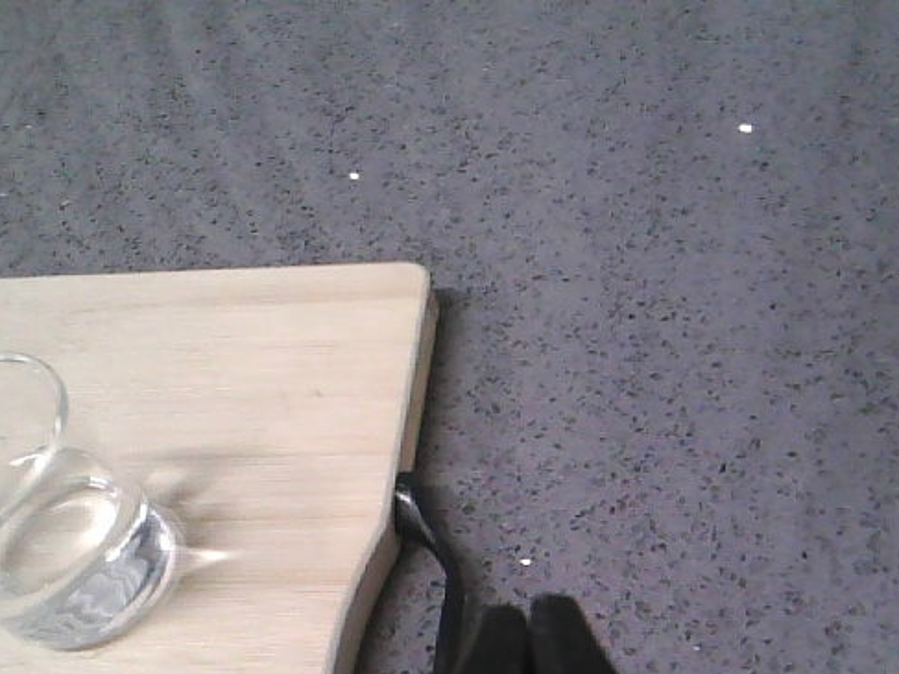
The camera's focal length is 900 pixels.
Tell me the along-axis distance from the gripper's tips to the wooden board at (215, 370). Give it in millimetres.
167 mm or so.

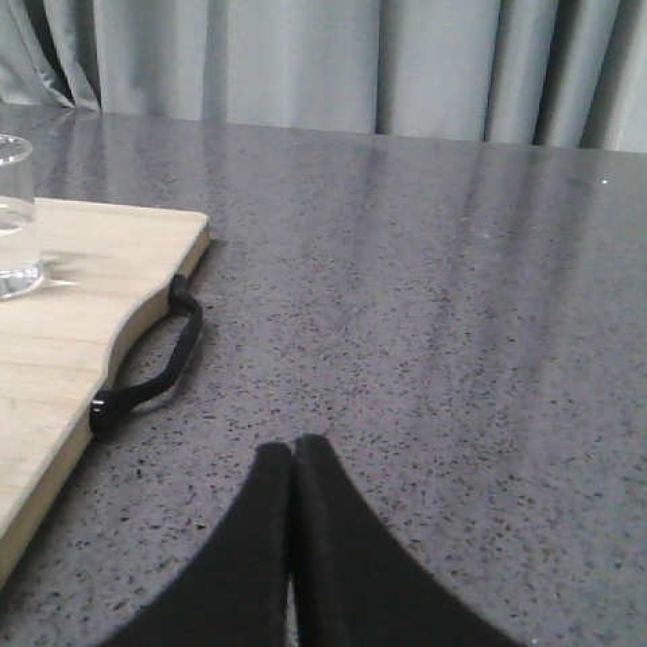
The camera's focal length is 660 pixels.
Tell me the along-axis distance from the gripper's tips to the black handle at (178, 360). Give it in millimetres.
140 mm or so.

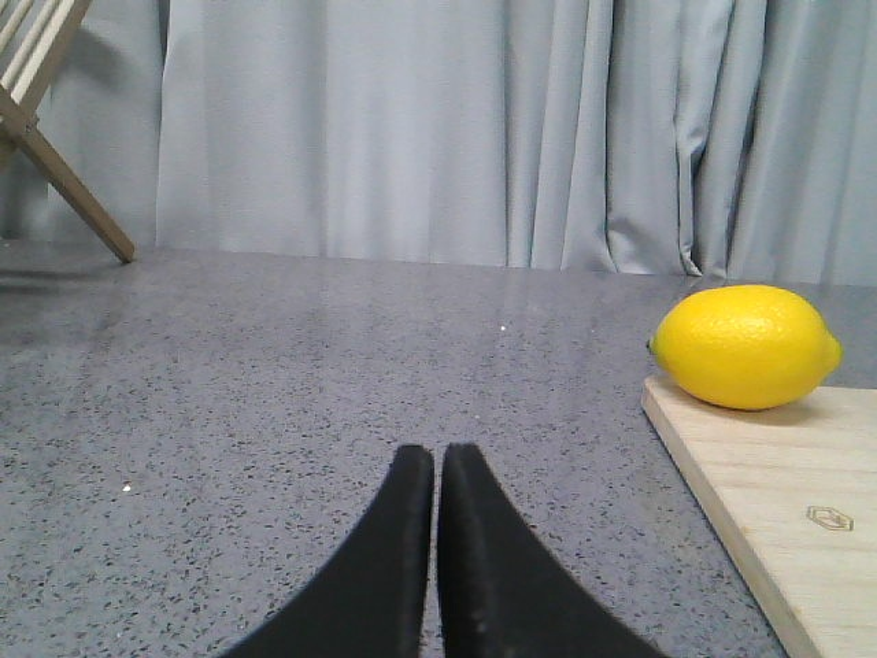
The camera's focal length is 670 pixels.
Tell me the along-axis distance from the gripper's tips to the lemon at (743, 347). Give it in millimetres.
211 mm or so.

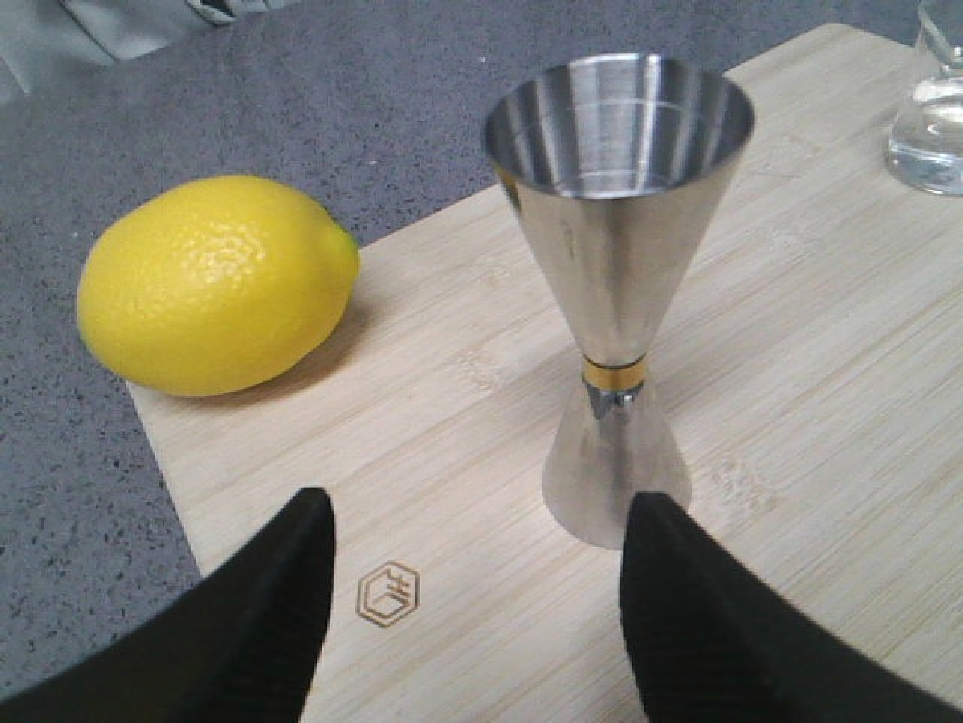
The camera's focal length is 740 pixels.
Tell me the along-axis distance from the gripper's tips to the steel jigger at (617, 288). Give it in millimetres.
33 mm or so.

